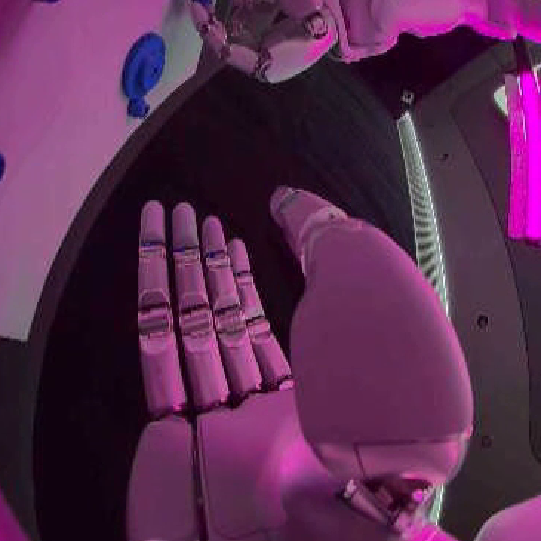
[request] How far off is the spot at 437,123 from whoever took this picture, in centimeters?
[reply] Around 143.9 centimeters.
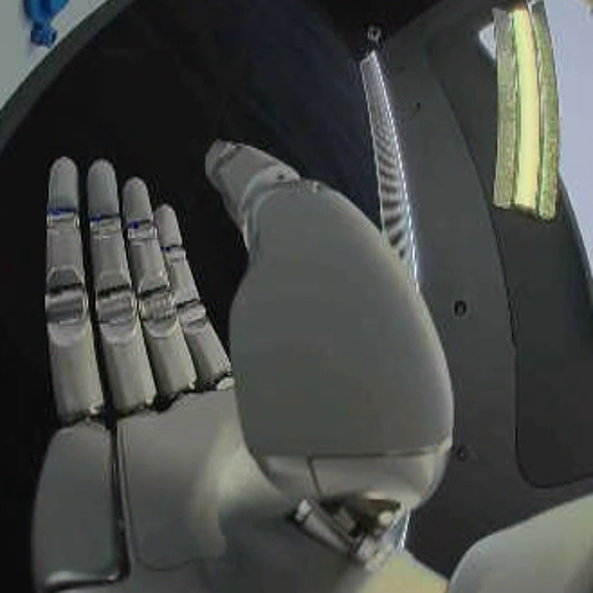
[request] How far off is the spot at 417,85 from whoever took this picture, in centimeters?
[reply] Around 169.6 centimeters.
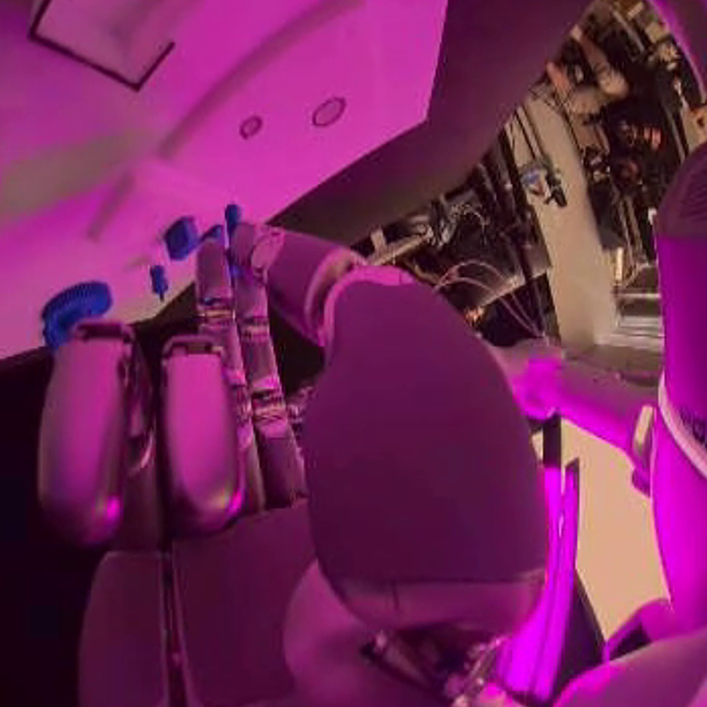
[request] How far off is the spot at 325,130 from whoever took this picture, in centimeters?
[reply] Around 16.0 centimeters.
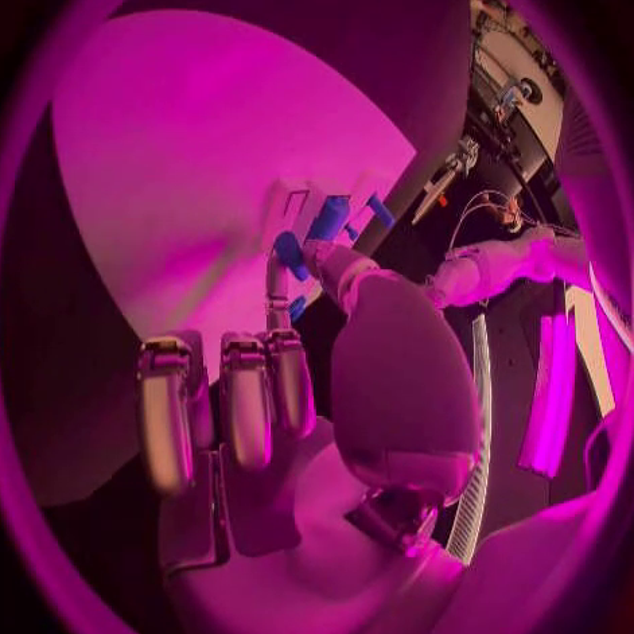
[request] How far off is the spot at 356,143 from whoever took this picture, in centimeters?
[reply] Around 12.8 centimeters.
